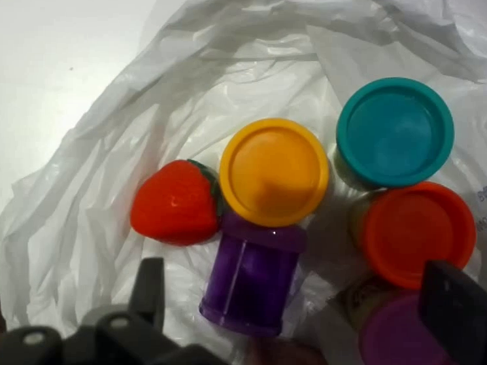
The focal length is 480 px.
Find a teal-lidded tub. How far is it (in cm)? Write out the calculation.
Location: (395, 133)
Opposite edges: (336, 134), (454, 130)
Apparent size = sqrt((454 - 336)^2 + (134 - 130)^2) = 118 px
True size: about 5.3 cm
Distance = focal length * true size / apparent size = 480 * 5.3 / 118 = 21.6 cm
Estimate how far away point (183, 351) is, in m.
0.096
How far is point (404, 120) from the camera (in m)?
0.225
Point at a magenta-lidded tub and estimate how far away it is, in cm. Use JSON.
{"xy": [405, 340], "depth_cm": 23.3}
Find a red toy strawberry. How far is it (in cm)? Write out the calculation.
Location: (174, 203)
Opposite edges: (169, 243), (187, 160)
Apparent size = sqrt((187 - 169)^2 + (243 - 160)^2) = 85 px
True size: about 4.4 cm
Distance = focal length * true size / apparent size = 480 * 4.4 / 85 = 24.8 cm
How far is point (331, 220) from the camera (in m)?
0.275
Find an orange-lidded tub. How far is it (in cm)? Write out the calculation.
Location: (274, 172)
Opposite edges: (219, 173), (329, 173)
Apparent size = 329 - 219 = 110 px
True size: about 5.1 cm
Distance = focal length * true size / apparent size = 480 * 5.1 / 110 = 22.3 cm
